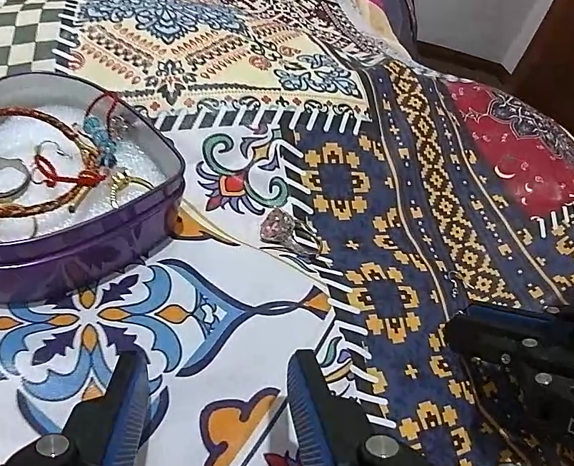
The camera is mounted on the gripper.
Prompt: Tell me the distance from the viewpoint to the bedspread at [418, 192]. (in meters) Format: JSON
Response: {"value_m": 0.252}

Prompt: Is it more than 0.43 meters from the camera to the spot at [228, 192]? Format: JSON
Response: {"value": false}

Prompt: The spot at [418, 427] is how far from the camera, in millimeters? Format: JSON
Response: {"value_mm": 158}

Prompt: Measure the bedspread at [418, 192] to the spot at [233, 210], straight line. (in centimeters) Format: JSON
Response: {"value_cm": 11.5}

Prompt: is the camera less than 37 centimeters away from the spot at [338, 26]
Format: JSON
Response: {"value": false}

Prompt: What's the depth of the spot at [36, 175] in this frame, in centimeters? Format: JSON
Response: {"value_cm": 14.7}

